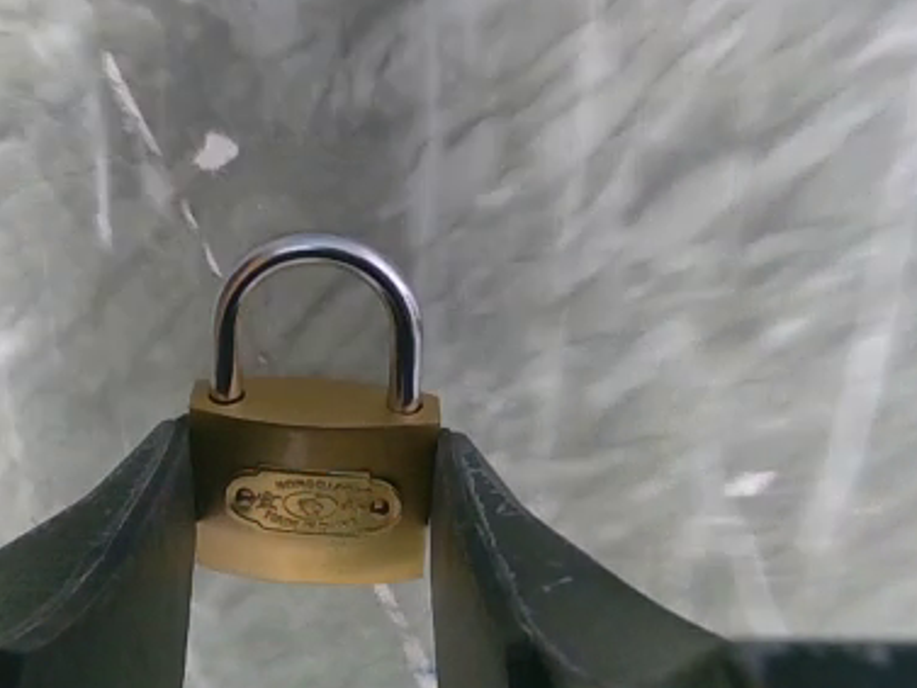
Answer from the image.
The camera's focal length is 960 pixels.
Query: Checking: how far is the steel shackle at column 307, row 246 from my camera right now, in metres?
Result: Approximately 0.136 m.
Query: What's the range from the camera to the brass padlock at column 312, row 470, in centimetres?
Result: The camera is 14.0 cm from the brass padlock at column 312, row 470.
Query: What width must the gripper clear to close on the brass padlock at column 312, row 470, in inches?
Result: I'd put it at 1.4 in.
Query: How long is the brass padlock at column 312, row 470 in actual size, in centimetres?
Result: Estimated 5.4 cm.
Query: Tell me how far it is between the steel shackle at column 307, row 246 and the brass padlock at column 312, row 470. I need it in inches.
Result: Looks like 1.3 in.
